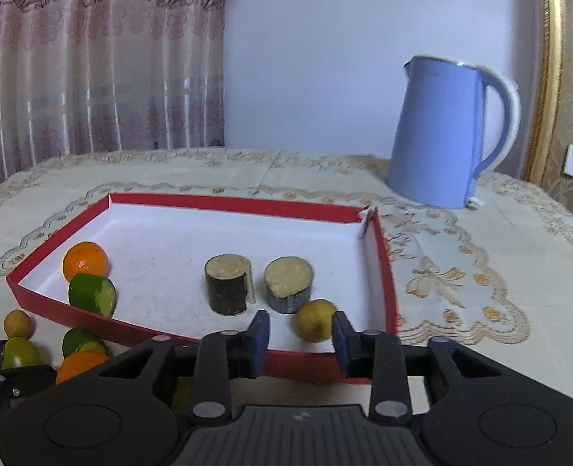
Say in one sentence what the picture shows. A black gripper is in front of a red-walled box holding several small objects on a table, with a blue pitcher behind it.
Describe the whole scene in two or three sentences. A shallow box with red walls and a pale interior sits on a patterned tablecloth, holding a few round fruit-like objects and two dark, short cylindrical items. More orange, green and yellowish round objects are at the lower left, partly behind the black gripper in the foreground. A blue pitcher stands on the table behind the box, to the right.
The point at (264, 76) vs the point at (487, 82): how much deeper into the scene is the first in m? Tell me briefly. Roughly 0.828 m farther from the camera.
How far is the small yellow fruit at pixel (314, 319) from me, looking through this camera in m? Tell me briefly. Looks like 0.192 m.
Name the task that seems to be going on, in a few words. Sorting small fruit-like objects into a box.
